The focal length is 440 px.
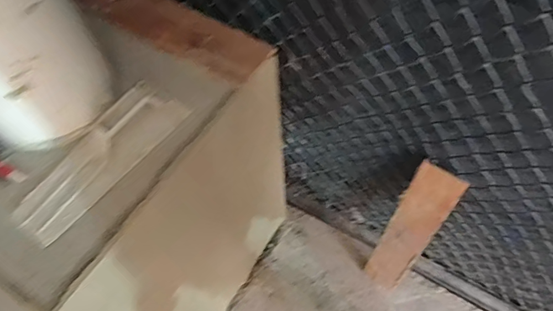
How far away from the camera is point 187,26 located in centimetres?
79.3

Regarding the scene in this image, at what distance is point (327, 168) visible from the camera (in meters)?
1.37

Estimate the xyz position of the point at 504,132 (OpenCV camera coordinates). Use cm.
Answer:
(42.2, -4.2, 81.5)

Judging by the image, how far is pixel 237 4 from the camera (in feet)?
3.13

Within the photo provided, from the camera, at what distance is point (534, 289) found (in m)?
1.23

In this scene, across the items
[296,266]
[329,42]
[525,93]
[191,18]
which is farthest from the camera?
[296,266]

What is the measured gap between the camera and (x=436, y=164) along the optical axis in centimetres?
100.9

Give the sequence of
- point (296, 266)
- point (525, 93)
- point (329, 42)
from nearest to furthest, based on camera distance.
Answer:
point (525, 93) → point (329, 42) → point (296, 266)

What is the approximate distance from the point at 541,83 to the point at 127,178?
25.76 inches

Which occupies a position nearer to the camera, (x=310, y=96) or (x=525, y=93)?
(x=525, y=93)

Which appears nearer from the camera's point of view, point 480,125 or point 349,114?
point 480,125

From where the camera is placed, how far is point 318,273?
4.527 feet

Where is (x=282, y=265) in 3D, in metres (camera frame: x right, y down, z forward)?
(0.021, 0.353, 1.408)

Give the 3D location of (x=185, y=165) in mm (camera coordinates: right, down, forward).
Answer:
(-180, 21, 873)

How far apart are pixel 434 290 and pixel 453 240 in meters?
0.18

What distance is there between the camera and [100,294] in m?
0.76

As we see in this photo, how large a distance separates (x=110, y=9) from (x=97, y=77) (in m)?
0.25

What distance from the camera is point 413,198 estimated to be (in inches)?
42.98

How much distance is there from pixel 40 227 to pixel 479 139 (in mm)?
793

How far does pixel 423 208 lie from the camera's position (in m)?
1.09

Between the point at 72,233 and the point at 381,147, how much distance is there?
0.75 meters

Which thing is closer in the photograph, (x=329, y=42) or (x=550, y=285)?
(x=329, y=42)

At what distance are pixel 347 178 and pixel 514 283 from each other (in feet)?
1.86
